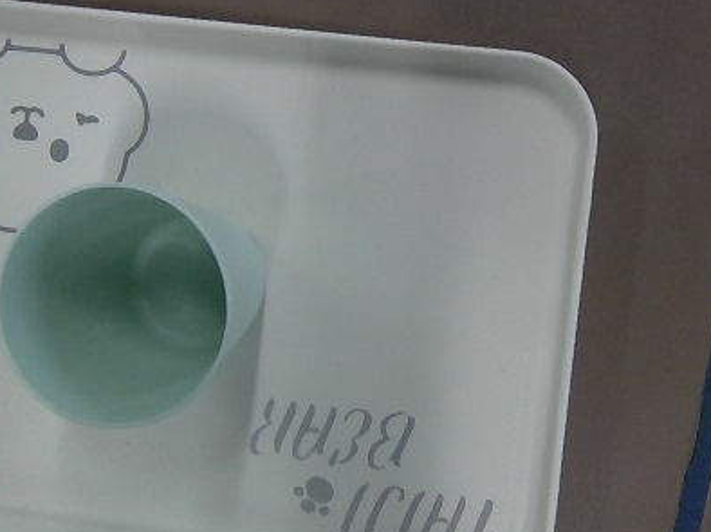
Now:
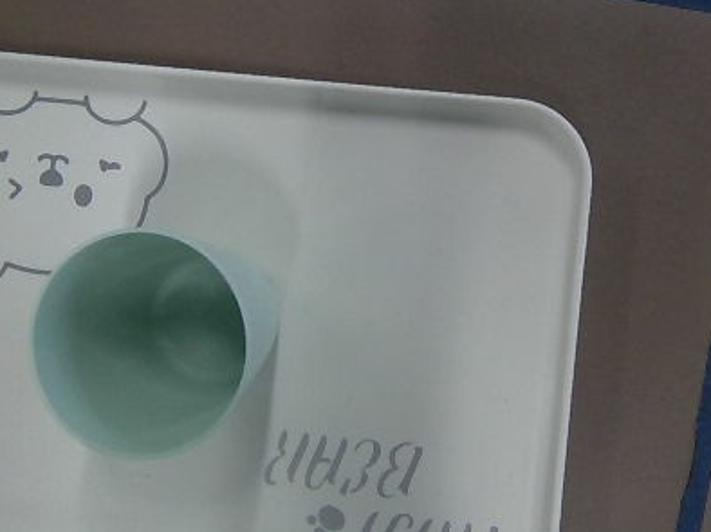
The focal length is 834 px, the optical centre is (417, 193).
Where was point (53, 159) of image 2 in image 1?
[27, 112]
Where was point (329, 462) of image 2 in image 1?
[317, 432]
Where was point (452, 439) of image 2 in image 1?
[446, 409]
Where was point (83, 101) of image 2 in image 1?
[59, 51]
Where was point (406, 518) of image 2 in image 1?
[398, 491]
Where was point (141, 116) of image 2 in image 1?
[120, 67]
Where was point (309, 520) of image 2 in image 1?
[296, 491]
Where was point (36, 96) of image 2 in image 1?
[9, 44]
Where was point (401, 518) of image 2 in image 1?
[392, 490]
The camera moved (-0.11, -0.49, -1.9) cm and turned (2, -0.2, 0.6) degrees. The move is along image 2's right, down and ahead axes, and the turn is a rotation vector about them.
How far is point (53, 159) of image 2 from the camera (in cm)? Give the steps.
Same point in image 1: (27, 112)
Lens distortion: small
Corrected for the turn = (27, 112) rotated by (-2, 0.2, -0.6) degrees = (31, 145)
Disparity in x = 31 - 53 = -22 px
Pixels from centre = 31 - 417 = -386 px
Depth = (focal length * move right - pixels from centre * move ahead) / disparity = (834 * (-0.11) - (-386) * (-1.9)) / (-22) = (-91.74 - 733.4) / (-22) = -825.14 / (-22) = 37.5 cm
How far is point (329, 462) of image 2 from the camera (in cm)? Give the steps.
Same point in image 1: (317, 432)
Lens distortion: small
Corrected for the turn = (317, 432) rotated by (-2, 0.2, -0.6) degrees = (322, 465)
Disparity in x = 322 - 329 = -7 px, too small to triangulate
Depth by eye: about 35.4 cm
